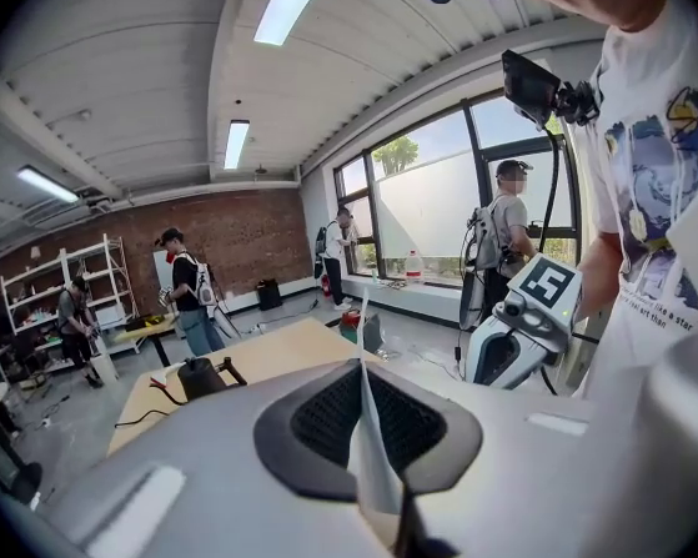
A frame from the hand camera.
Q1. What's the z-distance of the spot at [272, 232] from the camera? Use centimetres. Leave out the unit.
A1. 398.2

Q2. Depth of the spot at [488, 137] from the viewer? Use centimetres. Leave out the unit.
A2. 140.4

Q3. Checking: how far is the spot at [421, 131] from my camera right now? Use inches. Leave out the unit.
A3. 77.9

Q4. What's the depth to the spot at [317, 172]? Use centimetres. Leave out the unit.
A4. 347.0

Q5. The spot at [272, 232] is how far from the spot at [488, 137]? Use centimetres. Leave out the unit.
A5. 411.6

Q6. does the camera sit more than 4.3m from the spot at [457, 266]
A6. no

